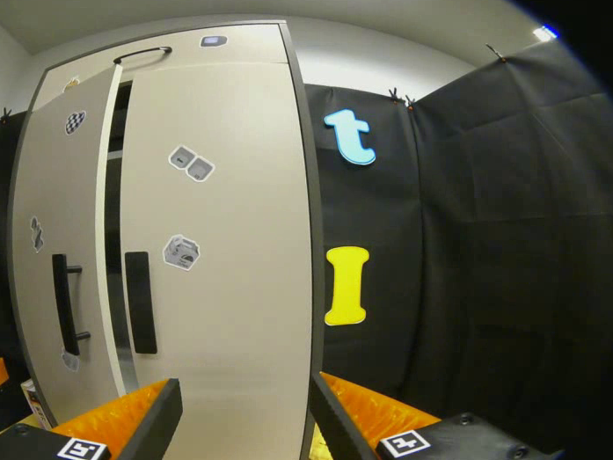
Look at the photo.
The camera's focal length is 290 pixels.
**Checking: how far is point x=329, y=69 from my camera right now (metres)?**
I'd say 1.312 metres.

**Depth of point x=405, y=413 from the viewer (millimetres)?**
90 millimetres.

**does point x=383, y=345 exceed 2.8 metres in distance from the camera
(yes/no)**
no

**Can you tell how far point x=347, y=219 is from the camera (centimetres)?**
Estimated at 114.1 centimetres.

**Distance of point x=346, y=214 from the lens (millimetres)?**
About 1142 millimetres.

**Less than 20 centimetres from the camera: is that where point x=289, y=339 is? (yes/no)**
no

